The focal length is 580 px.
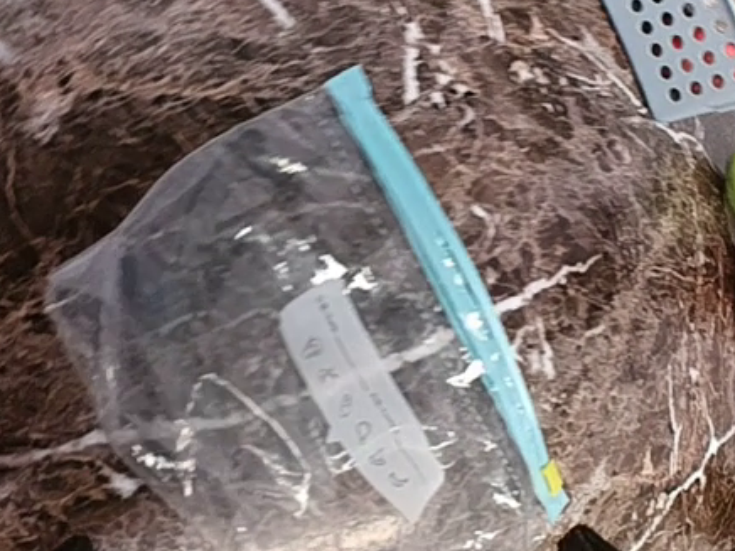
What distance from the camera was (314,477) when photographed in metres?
0.17

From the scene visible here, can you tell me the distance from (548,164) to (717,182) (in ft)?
0.76

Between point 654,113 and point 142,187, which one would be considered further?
point 654,113

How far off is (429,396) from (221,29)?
0.14 metres

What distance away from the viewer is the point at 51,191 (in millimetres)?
140

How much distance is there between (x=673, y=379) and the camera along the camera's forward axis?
31.6 cm

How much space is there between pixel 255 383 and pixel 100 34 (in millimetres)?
116

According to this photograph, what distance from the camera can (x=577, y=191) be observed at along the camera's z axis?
273mm

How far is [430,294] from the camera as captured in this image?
207mm

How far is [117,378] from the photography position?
5.70 inches

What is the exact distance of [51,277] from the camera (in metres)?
0.14

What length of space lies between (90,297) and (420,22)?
0.555ft

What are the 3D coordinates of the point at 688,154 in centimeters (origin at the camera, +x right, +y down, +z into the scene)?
(23.1, -8.4, 36.5)

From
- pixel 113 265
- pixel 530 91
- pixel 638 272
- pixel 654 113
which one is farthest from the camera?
pixel 654 113

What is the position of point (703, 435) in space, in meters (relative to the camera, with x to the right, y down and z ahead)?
(0.231, 0.109, 0.341)

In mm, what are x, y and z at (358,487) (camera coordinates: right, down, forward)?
(-2, 71, 184)

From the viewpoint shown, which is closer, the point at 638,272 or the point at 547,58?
the point at 547,58

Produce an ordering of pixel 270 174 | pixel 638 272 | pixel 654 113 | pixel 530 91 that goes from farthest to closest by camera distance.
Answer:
pixel 654 113, pixel 638 272, pixel 530 91, pixel 270 174

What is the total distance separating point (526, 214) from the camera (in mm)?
247

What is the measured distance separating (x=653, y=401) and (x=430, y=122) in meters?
0.21

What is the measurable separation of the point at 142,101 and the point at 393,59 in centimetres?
10.1

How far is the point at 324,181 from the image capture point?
18.5 centimetres

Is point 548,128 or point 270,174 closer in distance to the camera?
point 270,174
